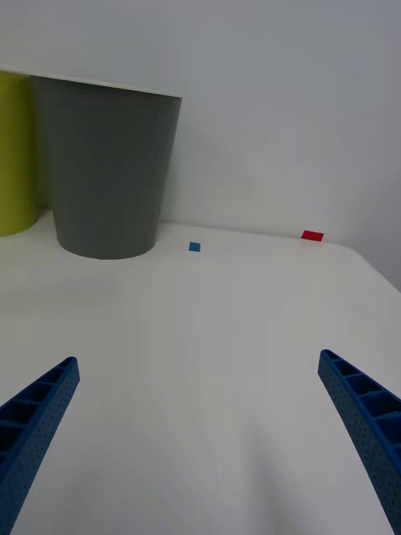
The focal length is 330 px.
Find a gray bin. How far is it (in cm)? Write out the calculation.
Location: (106, 170)
Opposite edges: (80, 255), (107, 87)
Span in pixels = √((107 − 80)² + (255 − 87)²) = 170 px
Real span ≈ 23.1 cm
Depth = focal length × real span / span in pixels = 330 × 23.1 / 170 = 44.8 cm
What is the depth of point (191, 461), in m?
0.231
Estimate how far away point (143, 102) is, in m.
0.387
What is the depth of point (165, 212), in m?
0.665
